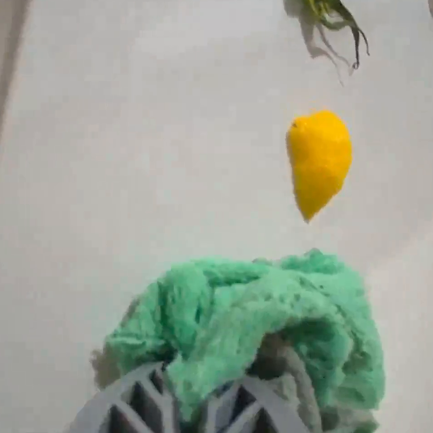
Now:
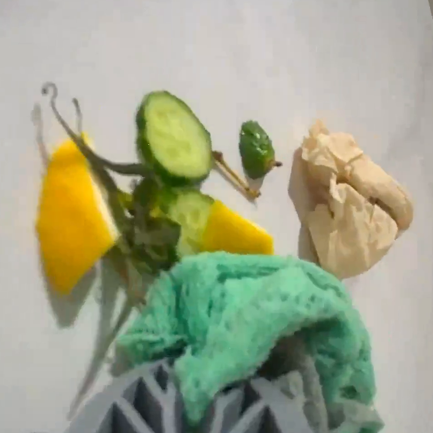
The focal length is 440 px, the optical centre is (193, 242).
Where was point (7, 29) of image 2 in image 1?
out of view
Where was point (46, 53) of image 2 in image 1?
out of view
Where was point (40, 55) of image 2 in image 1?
out of view
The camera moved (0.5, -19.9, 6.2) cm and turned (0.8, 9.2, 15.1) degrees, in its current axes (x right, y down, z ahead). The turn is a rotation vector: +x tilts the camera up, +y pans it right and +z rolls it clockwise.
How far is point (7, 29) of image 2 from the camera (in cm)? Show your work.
Match in image 1: out of view, so can't triangulate
Estimated depth: about 9.3 cm
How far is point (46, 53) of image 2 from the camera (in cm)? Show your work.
Match in image 1: out of view, so can't triangulate
Estimated depth: about 10.1 cm
